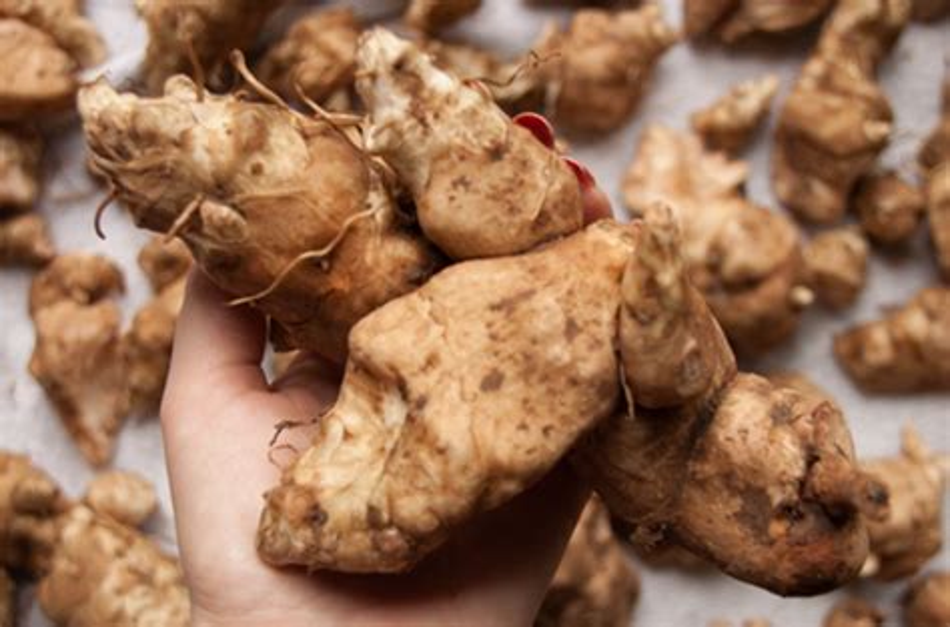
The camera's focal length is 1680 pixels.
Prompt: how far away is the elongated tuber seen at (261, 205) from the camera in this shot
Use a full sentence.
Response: From the lens, the elongated tuber seen at (261, 205) is about 13.3 inches away.

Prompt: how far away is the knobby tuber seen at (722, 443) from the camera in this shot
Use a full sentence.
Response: From the lens, the knobby tuber seen at (722, 443) is about 13.2 inches away.

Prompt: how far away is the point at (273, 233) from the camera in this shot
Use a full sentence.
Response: From the lens, the point at (273, 233) is about 13.3 inches away.

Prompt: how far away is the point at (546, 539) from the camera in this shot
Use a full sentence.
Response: From the lens, the point at (546, 539) is about 14.8 inches away.

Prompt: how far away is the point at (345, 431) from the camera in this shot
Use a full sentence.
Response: From the lens, the point at (345, 431) is about 12.9 inches away.

